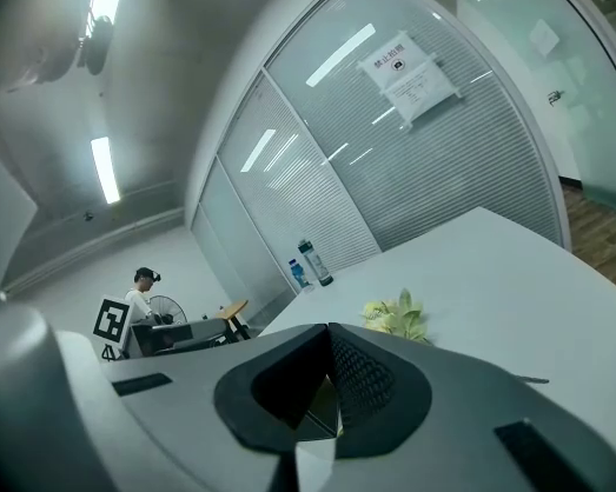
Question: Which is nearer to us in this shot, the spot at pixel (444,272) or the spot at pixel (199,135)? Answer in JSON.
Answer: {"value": "spot at pixel (444,272)"}

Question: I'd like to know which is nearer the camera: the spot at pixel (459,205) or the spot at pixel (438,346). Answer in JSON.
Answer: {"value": "spot at pixel (438,346)"}

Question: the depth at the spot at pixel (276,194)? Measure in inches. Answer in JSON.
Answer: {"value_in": 60.9}

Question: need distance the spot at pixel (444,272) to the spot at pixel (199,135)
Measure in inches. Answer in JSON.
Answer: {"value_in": 114.7}

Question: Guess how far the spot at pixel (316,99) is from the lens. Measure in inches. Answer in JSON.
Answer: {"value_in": 38.5}

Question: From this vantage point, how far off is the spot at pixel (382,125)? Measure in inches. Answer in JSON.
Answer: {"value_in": 32.5}

